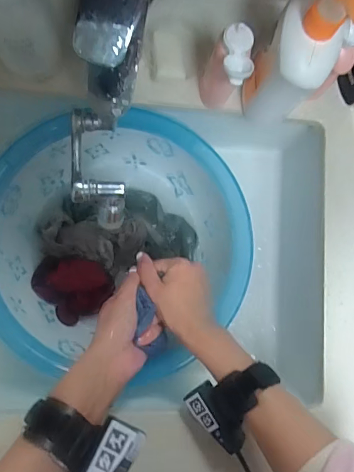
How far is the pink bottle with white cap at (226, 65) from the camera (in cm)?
43.0
